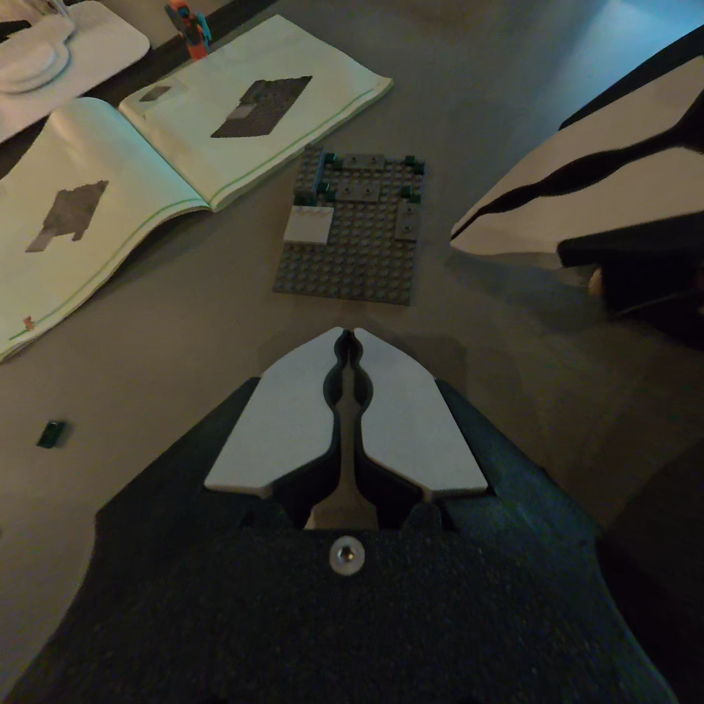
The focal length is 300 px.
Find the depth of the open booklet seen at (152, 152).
10.1 inches
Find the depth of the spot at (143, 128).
10.8 inches
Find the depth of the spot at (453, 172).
9.2 inches
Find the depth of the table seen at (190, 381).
7.7 inches
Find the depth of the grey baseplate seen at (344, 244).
8.5 inches
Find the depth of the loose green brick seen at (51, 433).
7.3 inches
